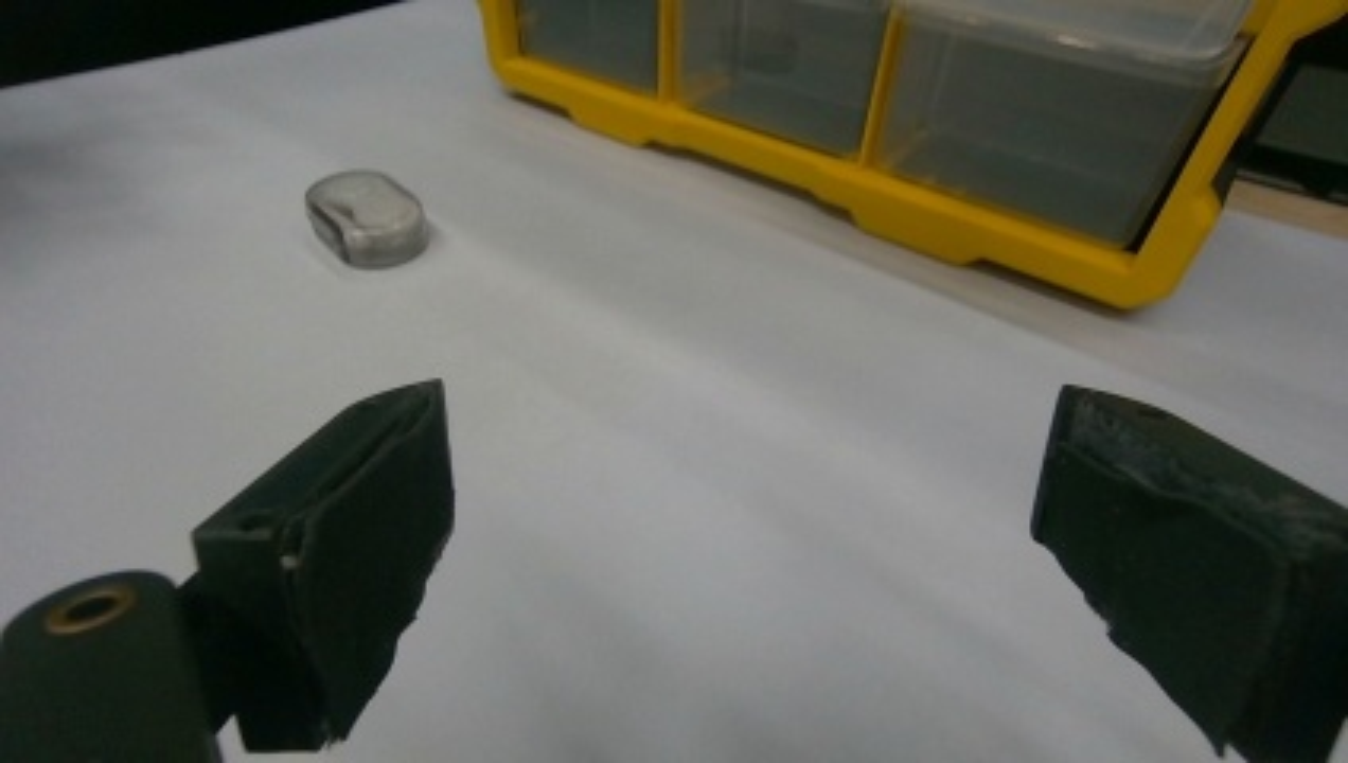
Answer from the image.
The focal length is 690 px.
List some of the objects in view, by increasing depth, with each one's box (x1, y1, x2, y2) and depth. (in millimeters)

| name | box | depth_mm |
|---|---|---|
| yellow storage organizer | [480, 0, 1348, 308] | 266 |
| small gray metal object | [305, 172, 429, 267] | 298 |

